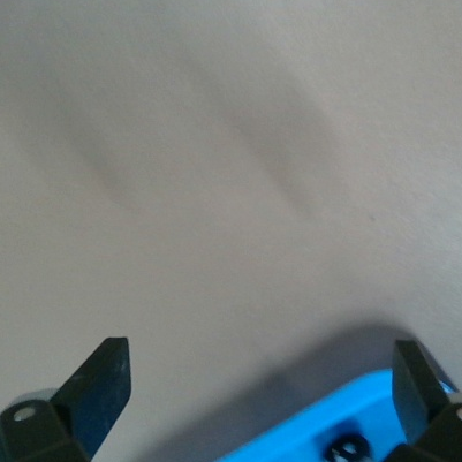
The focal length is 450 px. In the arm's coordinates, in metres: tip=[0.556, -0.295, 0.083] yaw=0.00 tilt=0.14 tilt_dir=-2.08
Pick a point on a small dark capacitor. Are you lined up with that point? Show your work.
Small dark capacitor: pixel (346, 449)
Going straight down, the gripper lands at: (281, 271)
Error right in the image ~ 0.036 m
Error up in the image ~ -0.105 m
Image right, in the arm's axes = (cos(yaw), sin(yaw)) = (cos(0.00), sin(0.00)) = (1.000, 0.000)
Image up, in the arm's axes = (-sin(yaw), cos(yaw)) = (0.000, 1.000)
Move = error right * image right + error up * image up = 0.036 * (1.000, 0.000) + (-0.105) * (0.000, 1.000) = (0.036, -0.105) m
New position = tip + move = (0.556, -0.295) + (0.036, -0.105) = (0.592, -0.400) m
Distance to move = sqrt(0.036**2 + (-0.105)**2) = 0.111 m
Lined up (within 0.02 m)? 0.111 >= 0.02, so no
